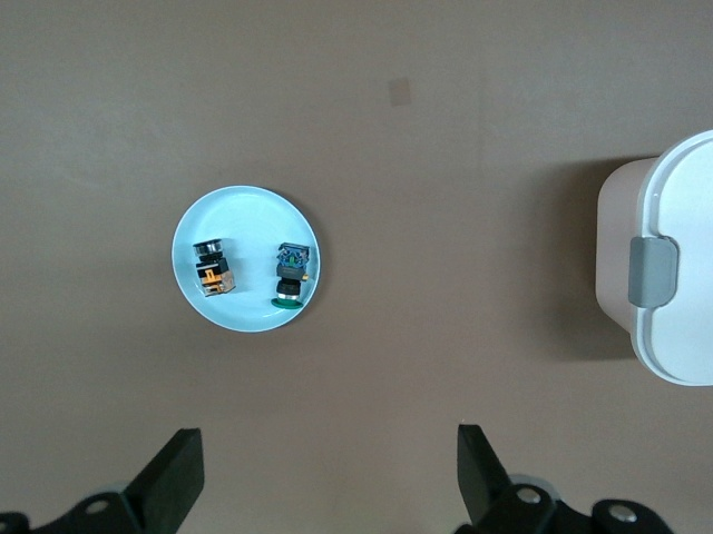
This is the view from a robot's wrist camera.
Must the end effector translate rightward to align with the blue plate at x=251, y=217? No.
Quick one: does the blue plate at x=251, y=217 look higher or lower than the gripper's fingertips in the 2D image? Higher.
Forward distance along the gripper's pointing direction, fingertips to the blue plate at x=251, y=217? 0.379 meters.
